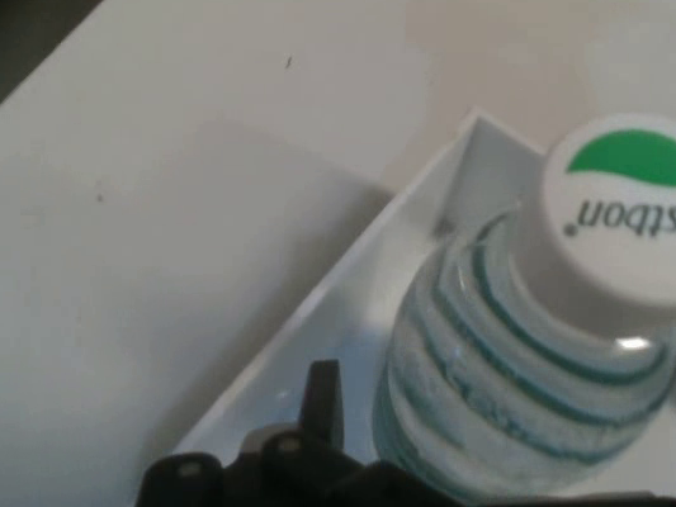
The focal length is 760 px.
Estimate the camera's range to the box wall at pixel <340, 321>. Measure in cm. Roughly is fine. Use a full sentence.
Measured from the camera, the box wall at pixel <340, 321> is 27 cm away.
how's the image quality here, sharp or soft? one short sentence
The image is soft and a bit grainy, with fairly dim lighting.
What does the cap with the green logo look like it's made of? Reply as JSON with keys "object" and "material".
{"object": "cap", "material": "plastic"}
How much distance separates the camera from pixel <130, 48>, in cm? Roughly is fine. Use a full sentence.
Seen from the camera, pixel <130, 48> lies at a depth of 36 cm.
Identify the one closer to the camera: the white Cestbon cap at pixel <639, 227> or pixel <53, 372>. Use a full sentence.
From the camera's viewpoint, the closer of the white Cestbon cap at pixel <639, 227> and pixel <53, 372> is the white Cestbon cap at pixel <639, 227>.
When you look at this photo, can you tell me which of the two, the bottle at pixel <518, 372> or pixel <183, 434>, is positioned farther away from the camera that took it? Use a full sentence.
Of the bottle at pixel <518, 372> and pixel <183, 434>, the more remote from the camera is pixel <183, 434>.
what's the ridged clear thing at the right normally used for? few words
holding drinking water
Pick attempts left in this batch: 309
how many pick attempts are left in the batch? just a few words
309 pick attempts
